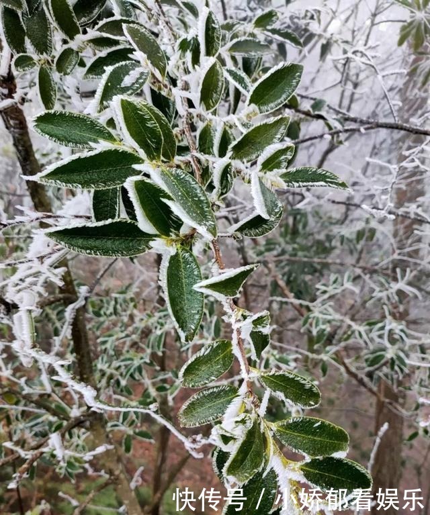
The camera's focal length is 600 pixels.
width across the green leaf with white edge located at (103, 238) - 18 mm
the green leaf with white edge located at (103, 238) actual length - 62 mm
